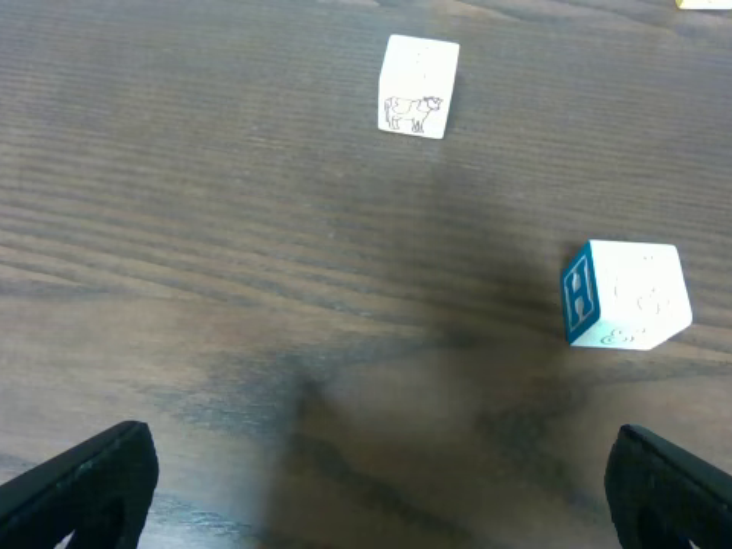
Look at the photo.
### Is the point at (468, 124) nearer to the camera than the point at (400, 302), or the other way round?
point at (400, 302)

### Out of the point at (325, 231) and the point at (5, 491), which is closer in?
point at (5, 491)

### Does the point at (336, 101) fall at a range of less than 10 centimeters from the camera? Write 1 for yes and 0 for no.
0

